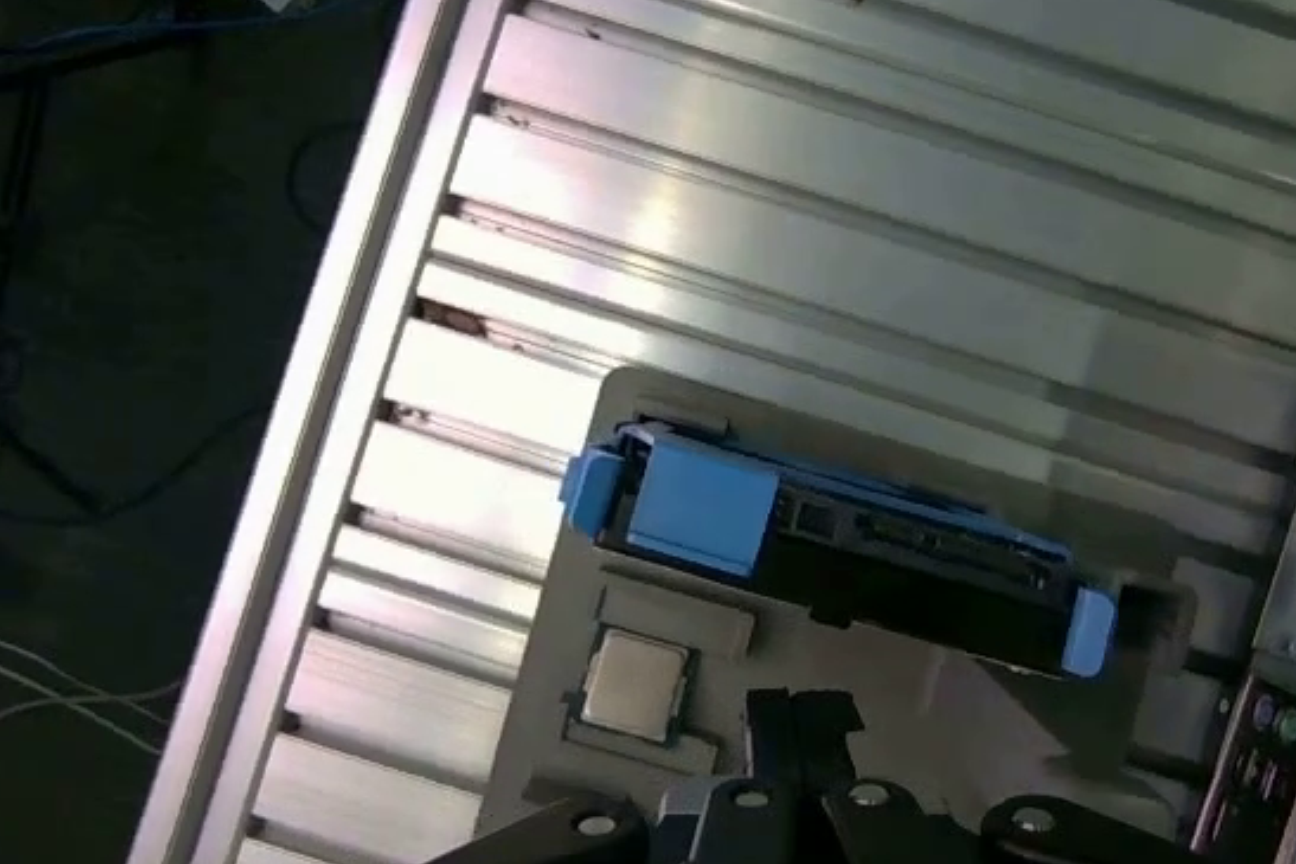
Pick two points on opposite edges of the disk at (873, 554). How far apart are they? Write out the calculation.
Real size ≈ 11.1 cm
Edges: (568, 471), (1114, 621)
Size in pixels = √((1114 − 568)² + (621 − 471)²) = 566 px
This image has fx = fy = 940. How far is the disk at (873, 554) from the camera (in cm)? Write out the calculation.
Distance = focal length × real size / size in pixels = 940 × 11.1 / 566 = 18.4 cm
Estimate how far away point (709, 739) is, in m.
0.33
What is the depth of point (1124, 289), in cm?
35.1
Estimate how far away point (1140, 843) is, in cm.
10.5
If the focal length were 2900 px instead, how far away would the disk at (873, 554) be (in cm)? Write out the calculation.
Distance = focal length × real size / size in pixels = 2900 × 11.1 / 566 = 56.9 cm
